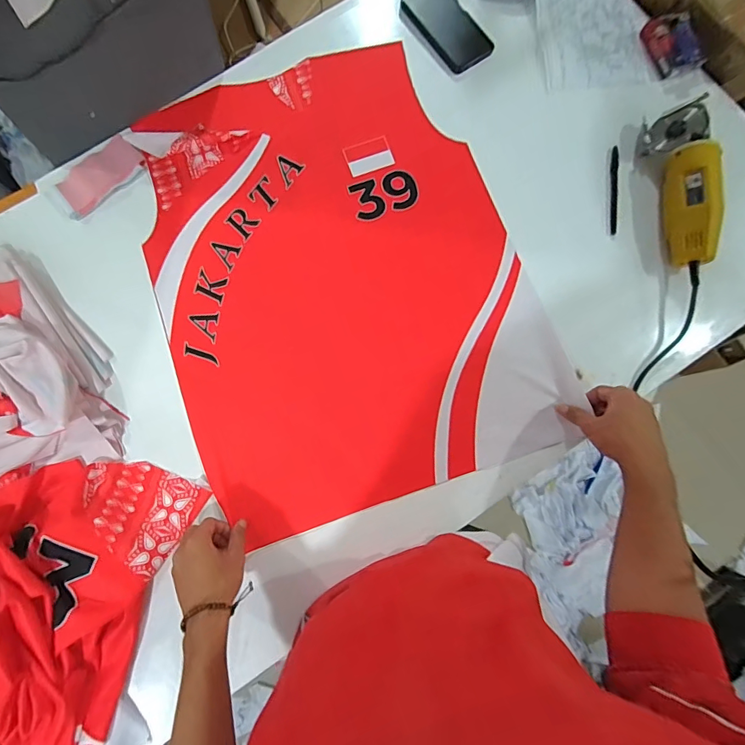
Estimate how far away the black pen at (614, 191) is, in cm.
65.6
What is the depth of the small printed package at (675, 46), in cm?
68.3
